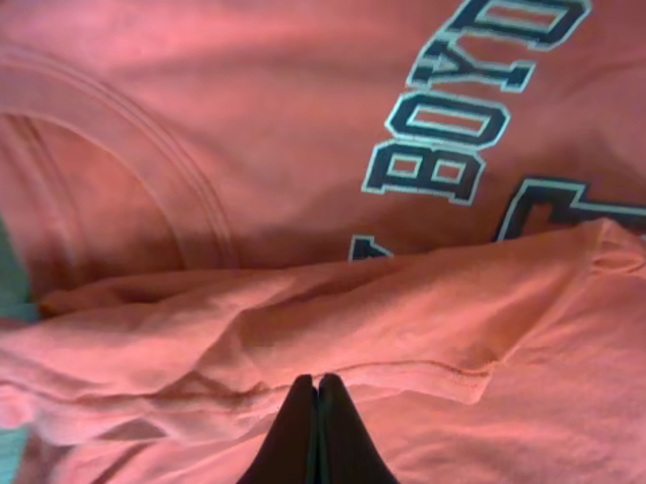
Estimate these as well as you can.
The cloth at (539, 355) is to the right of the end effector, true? Yes
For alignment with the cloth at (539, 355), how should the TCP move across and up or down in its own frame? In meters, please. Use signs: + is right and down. [0.096, 0.057]
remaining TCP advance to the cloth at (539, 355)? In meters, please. 0.079
